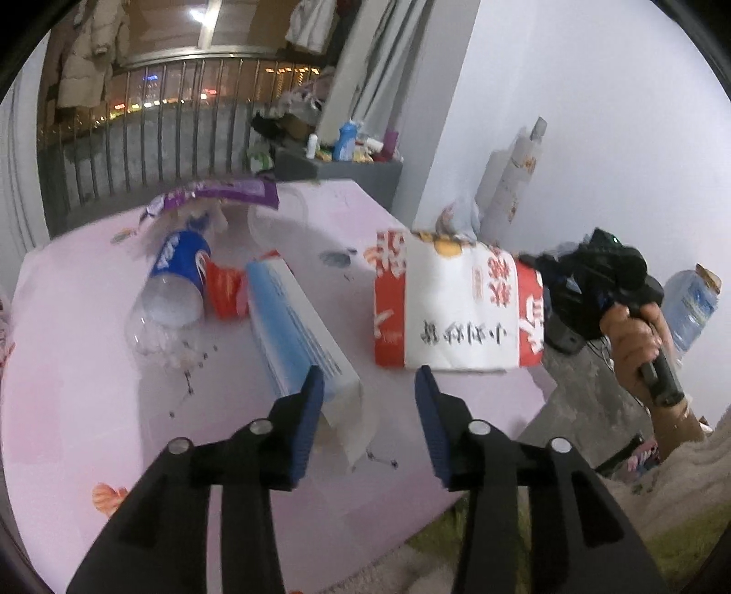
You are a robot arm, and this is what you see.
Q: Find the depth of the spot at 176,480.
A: 2 inches
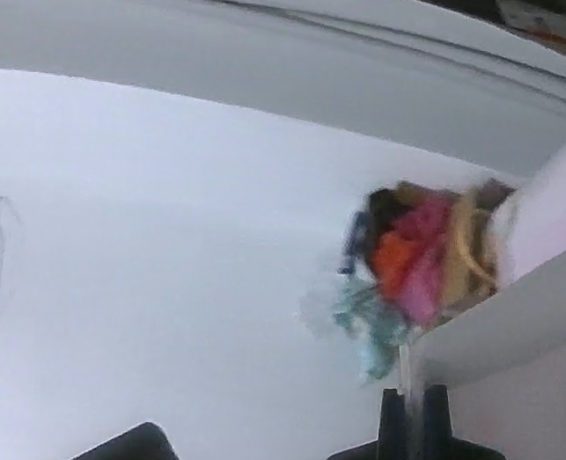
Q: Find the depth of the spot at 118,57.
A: 58 inches
